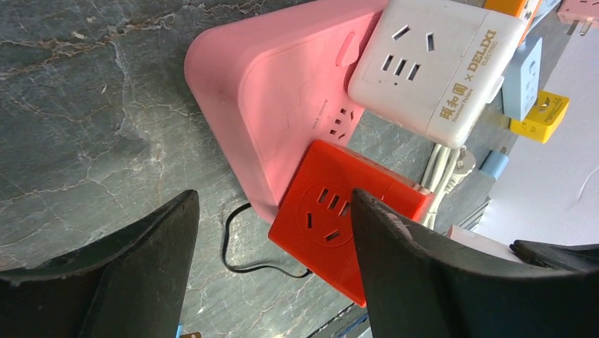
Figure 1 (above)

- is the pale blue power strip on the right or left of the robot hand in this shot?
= right
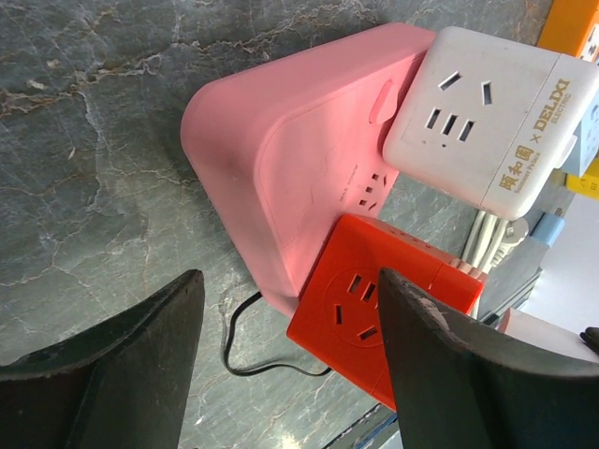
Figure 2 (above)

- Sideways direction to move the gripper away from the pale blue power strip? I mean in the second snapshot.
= left
